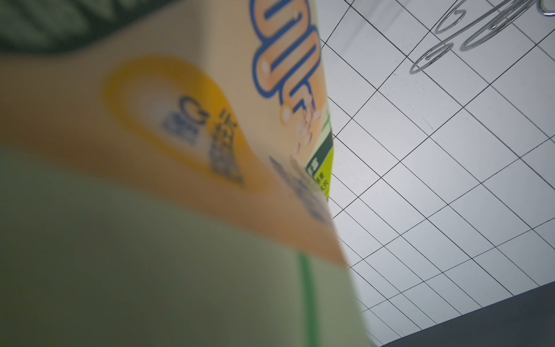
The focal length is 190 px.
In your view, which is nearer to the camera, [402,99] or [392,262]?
[402,99]

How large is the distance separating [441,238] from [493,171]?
7.72 inches

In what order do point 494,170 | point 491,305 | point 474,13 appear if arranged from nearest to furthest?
point 474,13
point 494,170
point 491,305

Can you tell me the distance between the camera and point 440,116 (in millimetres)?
430

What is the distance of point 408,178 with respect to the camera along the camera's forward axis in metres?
0.497

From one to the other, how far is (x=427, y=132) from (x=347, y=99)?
0.643 feet

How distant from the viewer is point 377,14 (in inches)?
15.71

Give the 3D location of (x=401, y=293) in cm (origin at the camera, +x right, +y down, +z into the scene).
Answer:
(42.9, 36.6, 63.3)

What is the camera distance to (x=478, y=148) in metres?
0.432

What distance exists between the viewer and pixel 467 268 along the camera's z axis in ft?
1.769

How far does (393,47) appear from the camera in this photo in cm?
41.0

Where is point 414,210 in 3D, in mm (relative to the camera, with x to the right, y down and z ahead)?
(387, 93, 522)

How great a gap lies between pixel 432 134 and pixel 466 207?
203mm

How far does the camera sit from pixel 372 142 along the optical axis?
489 millimetres

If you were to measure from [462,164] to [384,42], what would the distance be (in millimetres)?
319

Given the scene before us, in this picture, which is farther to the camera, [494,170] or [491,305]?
[491,305]

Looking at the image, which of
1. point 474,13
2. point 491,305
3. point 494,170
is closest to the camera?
point 474,13

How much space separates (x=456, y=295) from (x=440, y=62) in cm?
61.5

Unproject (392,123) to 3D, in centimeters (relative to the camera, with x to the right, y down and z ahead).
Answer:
(29.1, -11.0, 46.1)

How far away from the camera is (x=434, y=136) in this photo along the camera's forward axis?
447mm

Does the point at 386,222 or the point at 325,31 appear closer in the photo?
the point at 325,31

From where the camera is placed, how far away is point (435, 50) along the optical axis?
1.296 feet

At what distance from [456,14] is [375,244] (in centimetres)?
53.3
